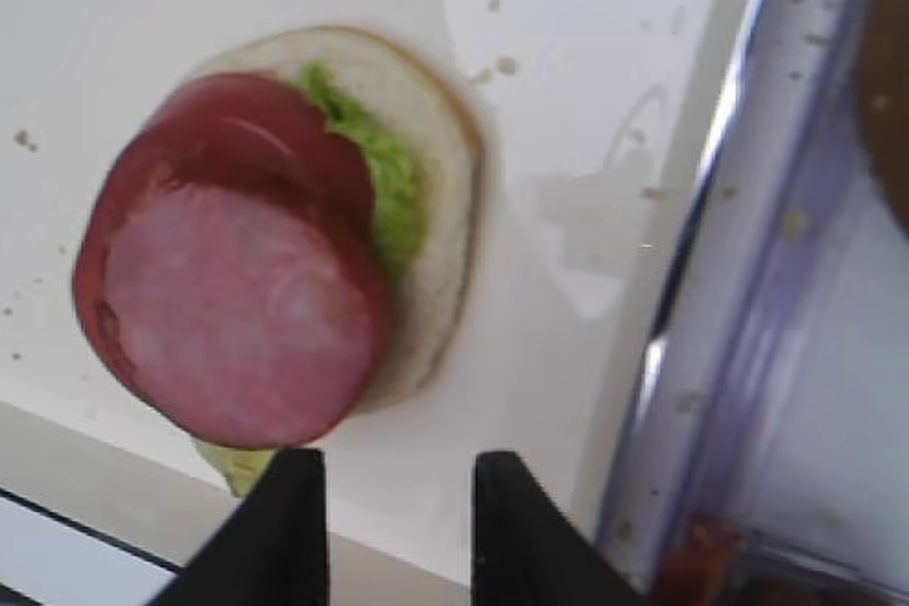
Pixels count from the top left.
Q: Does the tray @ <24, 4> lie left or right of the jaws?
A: Left.
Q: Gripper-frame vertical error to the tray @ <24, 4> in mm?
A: 53 mm up.
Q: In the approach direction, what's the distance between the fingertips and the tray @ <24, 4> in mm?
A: 144 mm.
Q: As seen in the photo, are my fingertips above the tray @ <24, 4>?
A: No.
